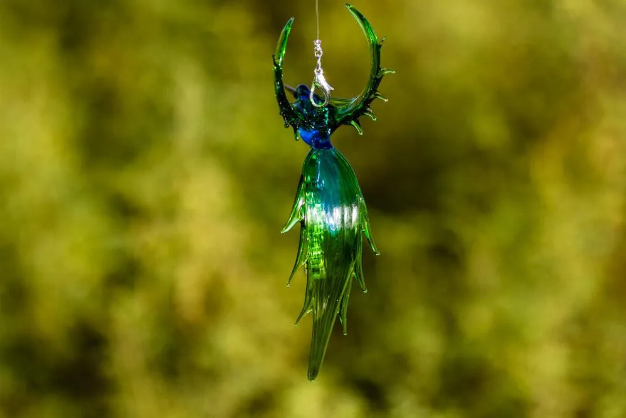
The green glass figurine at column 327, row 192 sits 0.33m from the camera.
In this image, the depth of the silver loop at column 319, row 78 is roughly 0.33m.
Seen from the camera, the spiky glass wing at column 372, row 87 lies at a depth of 0.32m.
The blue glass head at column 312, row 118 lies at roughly 0.33m from the camera.
